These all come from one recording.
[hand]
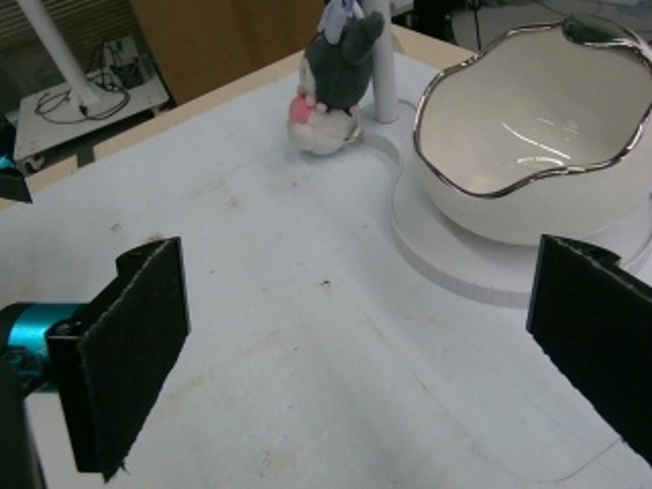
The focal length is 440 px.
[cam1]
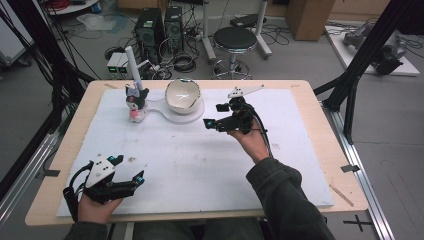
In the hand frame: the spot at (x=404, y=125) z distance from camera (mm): 386
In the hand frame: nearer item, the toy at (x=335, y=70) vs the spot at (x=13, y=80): toy at (x=335, y=70)
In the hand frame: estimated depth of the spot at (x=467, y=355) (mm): 244
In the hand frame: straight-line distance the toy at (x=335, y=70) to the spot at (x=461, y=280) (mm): 185
